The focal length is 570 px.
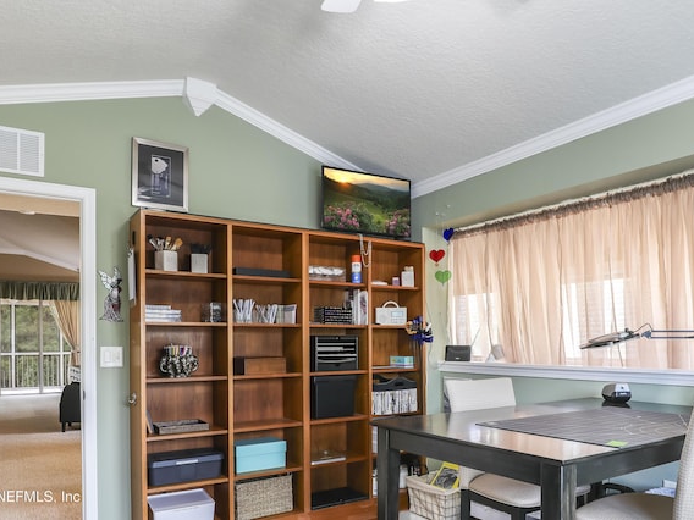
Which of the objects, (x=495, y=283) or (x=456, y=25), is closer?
(x=456, y=25)

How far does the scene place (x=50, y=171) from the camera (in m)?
3.43

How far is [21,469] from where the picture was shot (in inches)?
218

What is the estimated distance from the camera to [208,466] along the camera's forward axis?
3.44m

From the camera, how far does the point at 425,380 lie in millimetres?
4471

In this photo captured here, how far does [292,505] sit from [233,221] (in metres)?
1.91

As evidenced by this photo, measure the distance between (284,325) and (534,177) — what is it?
1.93 metres

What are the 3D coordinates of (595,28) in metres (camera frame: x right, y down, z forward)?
(1.13, -1.05, 2.63)

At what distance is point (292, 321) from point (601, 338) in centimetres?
194

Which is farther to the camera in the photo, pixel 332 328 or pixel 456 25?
pixel 332 328

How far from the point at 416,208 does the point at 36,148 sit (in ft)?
9.20

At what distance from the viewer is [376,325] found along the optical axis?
169 inches

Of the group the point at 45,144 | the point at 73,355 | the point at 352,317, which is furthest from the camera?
the point at 73,355

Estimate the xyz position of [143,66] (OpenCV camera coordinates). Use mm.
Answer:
(-1231, -1171, 3453)

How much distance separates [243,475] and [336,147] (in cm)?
241

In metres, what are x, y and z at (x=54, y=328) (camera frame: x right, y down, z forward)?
(-5.99, 1.41, 11.65)

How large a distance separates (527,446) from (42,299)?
453 inches

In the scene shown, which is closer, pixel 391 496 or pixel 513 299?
pixel 391 496

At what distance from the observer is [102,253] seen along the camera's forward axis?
3.55 meters

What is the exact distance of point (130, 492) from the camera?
138 inches

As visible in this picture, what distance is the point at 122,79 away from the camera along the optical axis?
3.60 meters

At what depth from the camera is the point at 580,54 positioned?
2820mm

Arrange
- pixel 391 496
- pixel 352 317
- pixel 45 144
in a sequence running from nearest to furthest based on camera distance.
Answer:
1. pixel 391 496
2. pixel 45 144
3. pixel 352 317
